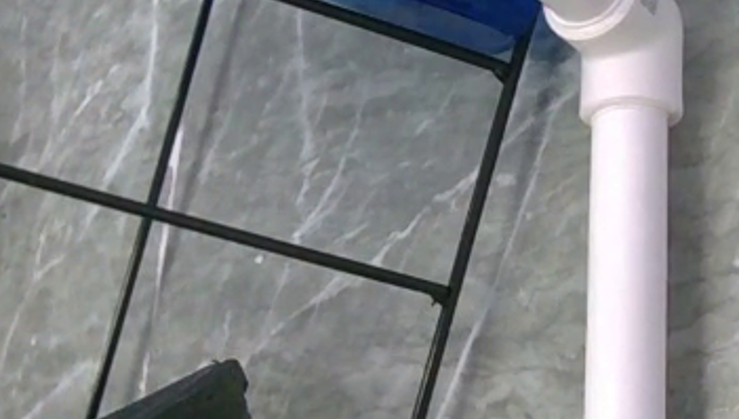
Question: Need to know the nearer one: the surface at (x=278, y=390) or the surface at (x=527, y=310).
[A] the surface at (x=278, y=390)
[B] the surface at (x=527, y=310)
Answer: B

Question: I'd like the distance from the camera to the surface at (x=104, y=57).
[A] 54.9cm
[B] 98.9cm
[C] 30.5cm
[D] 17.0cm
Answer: A

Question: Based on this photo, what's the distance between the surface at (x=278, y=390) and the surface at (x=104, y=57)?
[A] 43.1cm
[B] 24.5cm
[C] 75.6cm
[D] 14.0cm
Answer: B

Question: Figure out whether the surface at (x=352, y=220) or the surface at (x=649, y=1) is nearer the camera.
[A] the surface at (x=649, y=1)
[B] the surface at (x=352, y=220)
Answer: A

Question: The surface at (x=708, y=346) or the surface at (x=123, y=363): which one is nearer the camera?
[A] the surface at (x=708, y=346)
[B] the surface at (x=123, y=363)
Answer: A

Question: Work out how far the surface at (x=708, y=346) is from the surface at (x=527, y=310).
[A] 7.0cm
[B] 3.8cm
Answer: A

